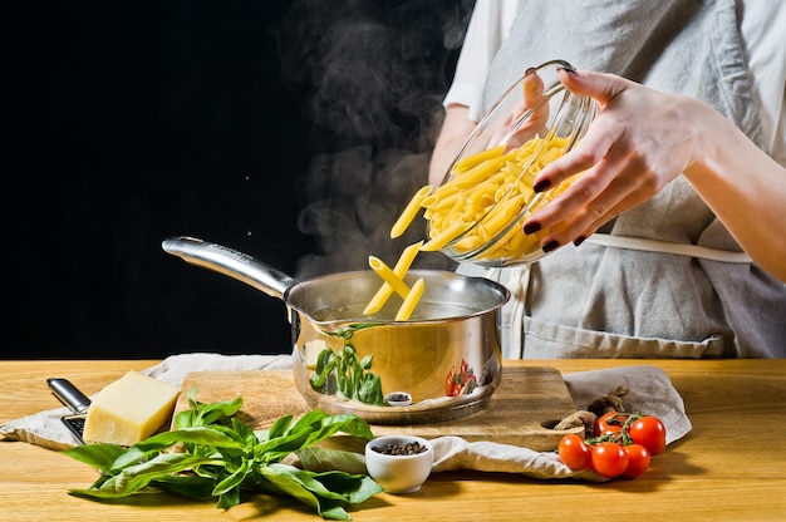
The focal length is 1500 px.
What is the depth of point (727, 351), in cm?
151.6
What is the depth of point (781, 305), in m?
1.564
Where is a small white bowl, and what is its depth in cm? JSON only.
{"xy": [398, 463], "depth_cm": 111.9}
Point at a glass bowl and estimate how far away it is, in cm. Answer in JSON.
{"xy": [507, 171], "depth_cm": 119.6}
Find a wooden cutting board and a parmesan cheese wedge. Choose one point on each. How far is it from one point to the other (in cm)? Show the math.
Wooden cutting board: pixel (491, 423), depth ≈ 122.4 cm
Parmesan cheese wedge: pixel (129, 410), depth ≈ 121.9 cm
Offset across the image ≈ 29.4 cm
Depth offset = 122.4 - 121.9 = 0.5 cm
Total distance = √(offset across the image² + depth offset²) = √(29.4² + 0.5²) = 29.4 cm
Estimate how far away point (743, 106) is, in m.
1.441
